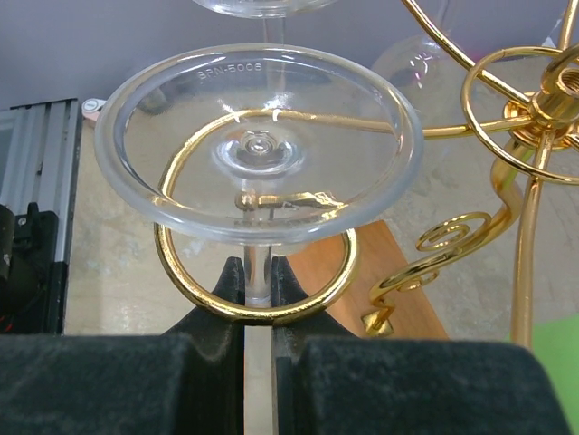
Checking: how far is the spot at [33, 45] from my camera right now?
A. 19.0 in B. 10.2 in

A. 19.0 in

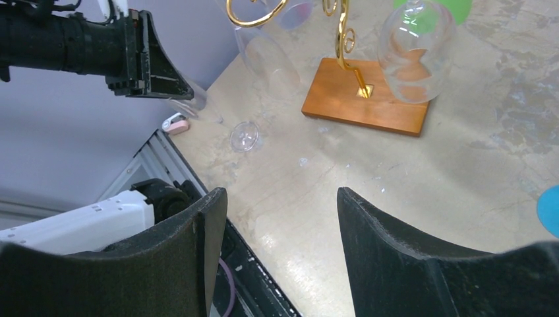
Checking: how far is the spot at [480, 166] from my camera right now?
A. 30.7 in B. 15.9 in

B. 15.9 in

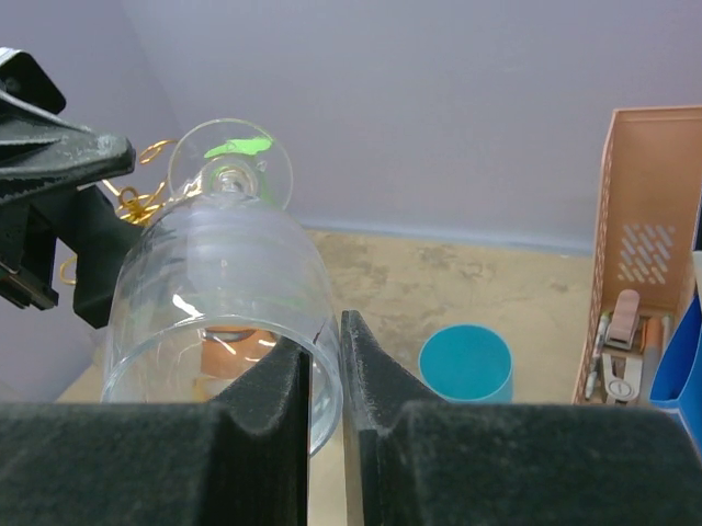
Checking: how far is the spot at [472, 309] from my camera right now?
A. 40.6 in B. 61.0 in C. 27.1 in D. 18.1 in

C. 27.1 in

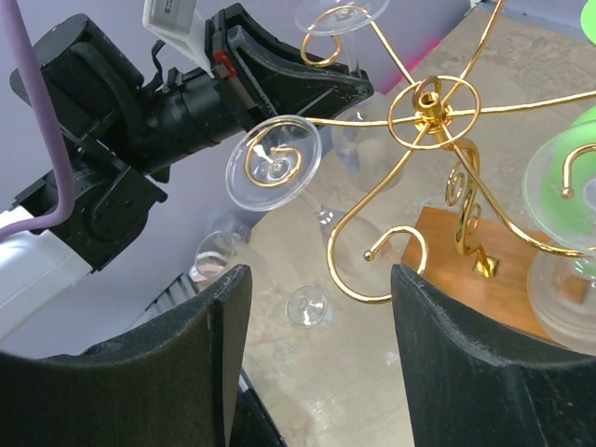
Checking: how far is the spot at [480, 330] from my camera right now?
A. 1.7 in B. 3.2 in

B. 3.2 in

